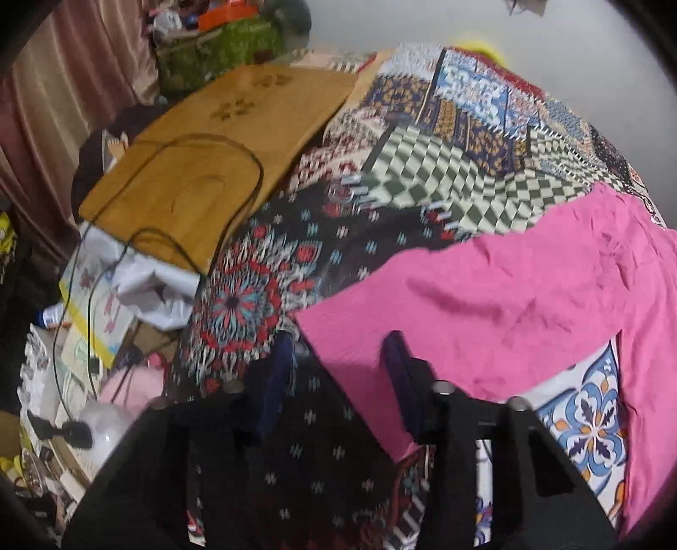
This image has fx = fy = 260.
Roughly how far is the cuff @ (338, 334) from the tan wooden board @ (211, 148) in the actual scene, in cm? about 29cm
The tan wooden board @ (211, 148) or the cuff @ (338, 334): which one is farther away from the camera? the tan wooden board
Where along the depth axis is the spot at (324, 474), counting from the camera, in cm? about 9cm
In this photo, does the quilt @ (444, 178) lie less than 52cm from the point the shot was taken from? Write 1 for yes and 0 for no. 1
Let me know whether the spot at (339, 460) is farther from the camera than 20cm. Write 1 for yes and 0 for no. 0
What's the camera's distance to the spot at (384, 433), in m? about 0.10m
